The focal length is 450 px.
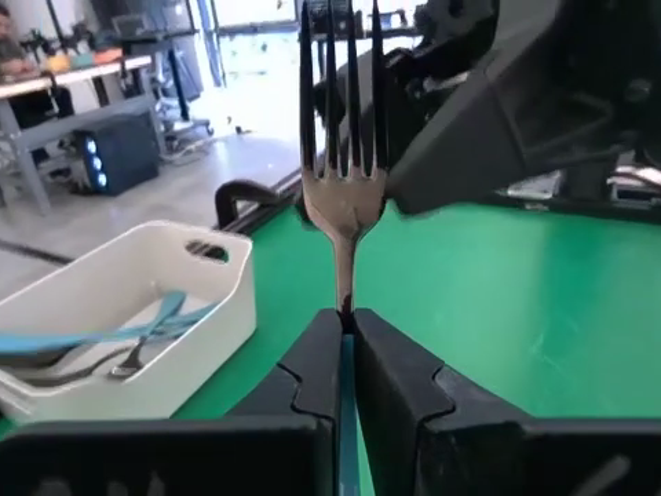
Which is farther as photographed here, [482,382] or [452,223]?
[452,223]

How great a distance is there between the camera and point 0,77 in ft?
9.244

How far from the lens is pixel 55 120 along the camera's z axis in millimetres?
3051

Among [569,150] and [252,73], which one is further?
[252,73]

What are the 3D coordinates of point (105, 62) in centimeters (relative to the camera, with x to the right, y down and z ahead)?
(-173.3, -142.5, 332.9)

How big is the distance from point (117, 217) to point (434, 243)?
283.8 cm

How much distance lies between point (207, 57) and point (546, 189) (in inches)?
205.49

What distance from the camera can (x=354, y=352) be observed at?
92 millimetres

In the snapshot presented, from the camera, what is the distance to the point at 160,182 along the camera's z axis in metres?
3.411

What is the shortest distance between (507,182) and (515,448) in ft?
0.303

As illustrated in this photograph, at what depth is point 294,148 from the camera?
12.711 feet

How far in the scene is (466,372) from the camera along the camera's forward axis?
335mm

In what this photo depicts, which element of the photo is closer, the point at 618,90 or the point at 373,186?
the point at 373,186

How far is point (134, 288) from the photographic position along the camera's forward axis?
424 millimetres

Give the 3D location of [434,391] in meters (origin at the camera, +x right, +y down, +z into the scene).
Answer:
(0.015, 0.021, 0.066)

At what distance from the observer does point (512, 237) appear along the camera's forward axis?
50.5cm

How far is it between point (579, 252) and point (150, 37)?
4358mm

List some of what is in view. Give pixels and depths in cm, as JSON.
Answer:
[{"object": "fork", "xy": [344, 204], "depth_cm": 10.4}]
